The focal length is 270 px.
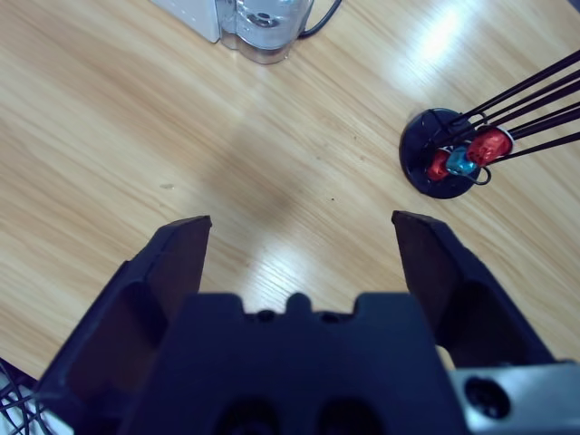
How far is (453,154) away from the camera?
273 mm

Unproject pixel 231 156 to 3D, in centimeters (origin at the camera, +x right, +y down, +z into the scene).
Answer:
(-7.1, -8.0, 28.9)

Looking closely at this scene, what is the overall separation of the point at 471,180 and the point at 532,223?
0.120 m

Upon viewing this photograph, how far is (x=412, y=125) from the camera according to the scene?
0.319 meters

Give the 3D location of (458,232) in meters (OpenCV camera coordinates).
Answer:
(0.203, 0.003, 0.339)

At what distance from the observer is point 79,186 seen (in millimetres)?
262

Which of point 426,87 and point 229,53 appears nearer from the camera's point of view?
point 229,53

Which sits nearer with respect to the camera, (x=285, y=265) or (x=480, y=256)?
(x=285, y=265)

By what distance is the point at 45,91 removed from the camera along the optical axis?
0.256 metres

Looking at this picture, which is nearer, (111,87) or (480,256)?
(111,87)

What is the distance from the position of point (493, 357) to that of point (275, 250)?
24.2 centimetres

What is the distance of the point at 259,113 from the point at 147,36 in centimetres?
13.6

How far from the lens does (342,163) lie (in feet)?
1.023

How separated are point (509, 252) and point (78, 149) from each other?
1.696 feet

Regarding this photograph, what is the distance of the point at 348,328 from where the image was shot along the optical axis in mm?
51

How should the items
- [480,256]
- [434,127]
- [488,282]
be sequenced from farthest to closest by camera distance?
[480,256]
[434,127]
[488,282]

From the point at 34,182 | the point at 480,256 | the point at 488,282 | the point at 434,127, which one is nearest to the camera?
the point at 488,282

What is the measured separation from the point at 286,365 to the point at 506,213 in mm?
416

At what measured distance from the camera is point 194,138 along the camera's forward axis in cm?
28.2

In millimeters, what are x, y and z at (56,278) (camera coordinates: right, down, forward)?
(-235, 47, 258)

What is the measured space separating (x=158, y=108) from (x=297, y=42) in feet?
0.557

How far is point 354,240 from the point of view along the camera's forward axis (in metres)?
0.314

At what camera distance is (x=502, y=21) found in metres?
0.353
